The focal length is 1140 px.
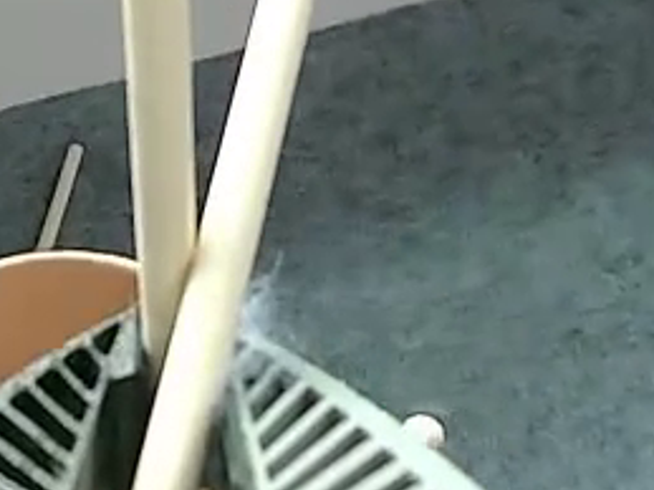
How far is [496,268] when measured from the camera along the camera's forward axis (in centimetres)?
42.1

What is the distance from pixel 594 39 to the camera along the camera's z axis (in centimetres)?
49.1

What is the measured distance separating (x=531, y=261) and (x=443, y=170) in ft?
0.160

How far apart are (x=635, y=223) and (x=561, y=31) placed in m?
0.098

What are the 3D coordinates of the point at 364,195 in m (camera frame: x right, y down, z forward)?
(0.014, -0.019, 0.432)

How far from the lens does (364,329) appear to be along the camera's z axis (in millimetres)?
400

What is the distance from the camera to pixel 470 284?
41.6cm

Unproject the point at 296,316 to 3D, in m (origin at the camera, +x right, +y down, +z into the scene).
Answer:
(-0.011, 0.025, 0.400)

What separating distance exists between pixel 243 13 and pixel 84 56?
0.217 feet

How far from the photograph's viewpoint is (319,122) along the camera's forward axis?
44.9cm

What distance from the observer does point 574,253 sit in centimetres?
42.8

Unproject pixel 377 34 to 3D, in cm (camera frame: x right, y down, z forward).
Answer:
(2.1, -8.9, 47.9)

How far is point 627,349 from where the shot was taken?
408 millimetres

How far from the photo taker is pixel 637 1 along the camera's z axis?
50.7cm

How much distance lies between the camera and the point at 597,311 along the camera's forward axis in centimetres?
41.5

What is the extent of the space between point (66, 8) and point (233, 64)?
8.0cm

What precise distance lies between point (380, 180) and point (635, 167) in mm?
100
